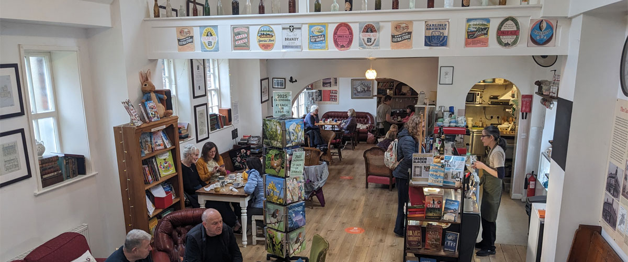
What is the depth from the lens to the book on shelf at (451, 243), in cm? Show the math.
Edge pixels: (452, 231), (449, 252)
Physical span across the line of sight ≈ 21.4 cm
Span in the image = √((452 − 449)² + (252 − 231)²) = 21 px
Focal length ≈ 400 px
Depth = focal length × physical span ÷ span in the image = 400 × 21.4 ÷ 21 = 407.6 cm
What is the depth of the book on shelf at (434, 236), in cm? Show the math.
Edge pixels: (433, 225), (433, 250)
Physical span across the line of sight ≈ 26.0 cm
Span in the image = 250 − 225 = 25 px
Depth = focal length × physical span ÷ span in the image = 400 × 26.0 ÷ 25 = 416.0 cm
